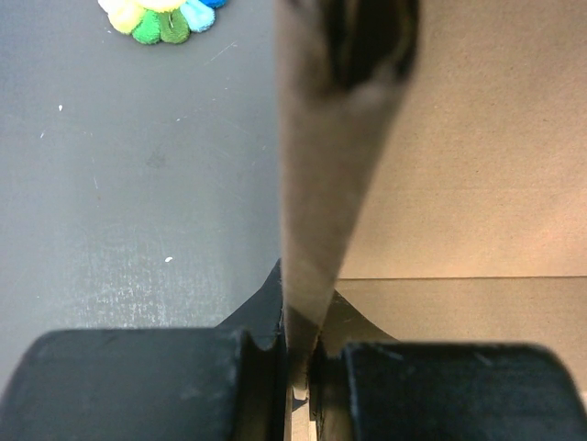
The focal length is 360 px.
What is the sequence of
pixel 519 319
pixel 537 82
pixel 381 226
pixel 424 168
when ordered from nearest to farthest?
pixel 537 82, pixel 424 168, pixel 381 226, pixel 519 319

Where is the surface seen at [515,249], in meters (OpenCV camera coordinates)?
(0.102, 0.013, 0.167)

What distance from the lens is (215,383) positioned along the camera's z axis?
0.03m

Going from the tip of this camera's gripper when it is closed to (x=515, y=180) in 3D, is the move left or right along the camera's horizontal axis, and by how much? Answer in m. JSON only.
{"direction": "right", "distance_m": 0.072}

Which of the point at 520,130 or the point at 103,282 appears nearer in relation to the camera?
the point at 520,130

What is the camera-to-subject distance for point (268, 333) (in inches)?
3.02

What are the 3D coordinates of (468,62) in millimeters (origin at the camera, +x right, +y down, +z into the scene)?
(37, -35, 78)

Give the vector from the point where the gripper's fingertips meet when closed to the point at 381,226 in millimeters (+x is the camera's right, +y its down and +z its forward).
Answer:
(33, -17, -3)

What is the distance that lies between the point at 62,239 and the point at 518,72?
0.720 ft

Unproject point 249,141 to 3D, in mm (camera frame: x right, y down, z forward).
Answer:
(-28, -44, 202)

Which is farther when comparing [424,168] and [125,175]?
[125,175]

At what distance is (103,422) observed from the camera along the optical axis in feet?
0.10

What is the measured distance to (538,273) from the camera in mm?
191

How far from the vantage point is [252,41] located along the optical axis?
0.674 ft

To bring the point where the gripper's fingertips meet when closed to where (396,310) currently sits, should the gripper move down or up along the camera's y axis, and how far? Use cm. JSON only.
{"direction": "down", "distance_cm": 2.9}

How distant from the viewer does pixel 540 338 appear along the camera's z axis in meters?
0.19

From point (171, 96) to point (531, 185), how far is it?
182 mm

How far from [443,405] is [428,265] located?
161mm

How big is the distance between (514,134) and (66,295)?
0.22m

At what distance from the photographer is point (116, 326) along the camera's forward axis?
7.65 inches

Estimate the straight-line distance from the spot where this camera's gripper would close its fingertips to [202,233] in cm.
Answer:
7.4

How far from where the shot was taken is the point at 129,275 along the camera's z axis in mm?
196

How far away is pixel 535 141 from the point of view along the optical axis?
0.10 metres

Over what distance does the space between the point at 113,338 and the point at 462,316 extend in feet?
0.64

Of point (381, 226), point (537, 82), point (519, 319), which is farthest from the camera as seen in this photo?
point (519, 319)

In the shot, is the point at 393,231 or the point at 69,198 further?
the point at 69,198

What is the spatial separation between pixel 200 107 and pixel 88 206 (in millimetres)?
84
